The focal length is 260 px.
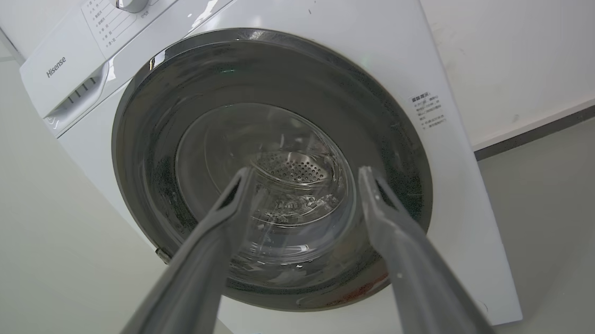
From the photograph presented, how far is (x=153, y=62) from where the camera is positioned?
0.330 metres

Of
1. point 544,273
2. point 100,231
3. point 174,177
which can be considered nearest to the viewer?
point 174,177

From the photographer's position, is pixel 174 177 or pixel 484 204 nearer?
pixel 484 204

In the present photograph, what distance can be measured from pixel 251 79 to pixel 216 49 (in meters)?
0.050

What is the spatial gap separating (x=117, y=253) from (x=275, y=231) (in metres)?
0.928

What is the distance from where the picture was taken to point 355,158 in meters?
0.352

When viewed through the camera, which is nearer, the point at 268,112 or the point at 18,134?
the point at 268,112

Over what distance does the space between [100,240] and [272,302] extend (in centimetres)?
92.8

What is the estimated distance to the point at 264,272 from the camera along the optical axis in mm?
505

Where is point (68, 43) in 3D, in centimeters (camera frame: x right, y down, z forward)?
(-35.0, -18.9, 38.7)

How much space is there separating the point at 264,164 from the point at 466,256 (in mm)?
364

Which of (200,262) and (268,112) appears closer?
(200,262)

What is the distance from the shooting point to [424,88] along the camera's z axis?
0.308 metres

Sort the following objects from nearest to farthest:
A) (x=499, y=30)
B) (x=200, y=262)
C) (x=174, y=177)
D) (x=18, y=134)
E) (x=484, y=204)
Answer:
(x=200, y=262)
(x=484, y=204)
(x=174, y=177)
(x=499, y=30)
(x=18, y=134)

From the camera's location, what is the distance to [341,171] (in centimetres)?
40.7

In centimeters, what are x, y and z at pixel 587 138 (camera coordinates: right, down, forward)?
(89.6, -8.8, 74.8)

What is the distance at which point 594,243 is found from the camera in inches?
20.51

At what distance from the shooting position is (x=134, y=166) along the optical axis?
428mm

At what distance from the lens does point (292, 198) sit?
483 mm

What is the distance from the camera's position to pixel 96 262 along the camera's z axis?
1.042 metres

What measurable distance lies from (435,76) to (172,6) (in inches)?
13.42

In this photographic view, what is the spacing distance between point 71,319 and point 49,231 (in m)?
0.335

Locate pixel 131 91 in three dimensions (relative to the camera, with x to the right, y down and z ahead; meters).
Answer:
(-0.228, -0.105, 0.357)
